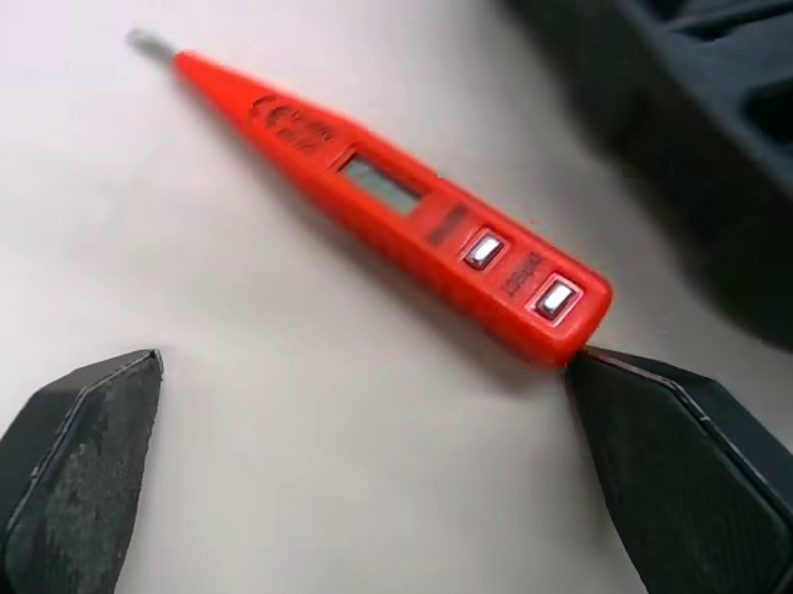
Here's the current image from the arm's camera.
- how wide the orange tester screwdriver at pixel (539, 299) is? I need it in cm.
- Around 1.7 centimetres
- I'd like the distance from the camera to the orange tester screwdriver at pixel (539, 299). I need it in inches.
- Around 3.6 inches
